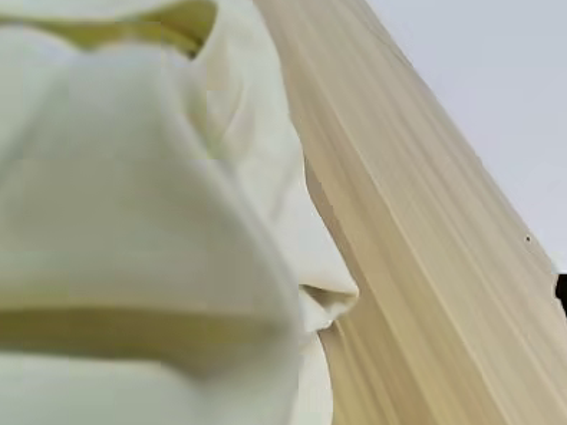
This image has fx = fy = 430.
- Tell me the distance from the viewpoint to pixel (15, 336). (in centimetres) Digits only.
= 9.7
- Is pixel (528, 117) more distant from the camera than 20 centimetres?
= yes
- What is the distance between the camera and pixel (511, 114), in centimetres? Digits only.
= 52.7
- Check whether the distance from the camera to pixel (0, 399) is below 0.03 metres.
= no
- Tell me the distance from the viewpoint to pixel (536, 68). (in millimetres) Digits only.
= 519
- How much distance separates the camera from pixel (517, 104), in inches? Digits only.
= 20.7
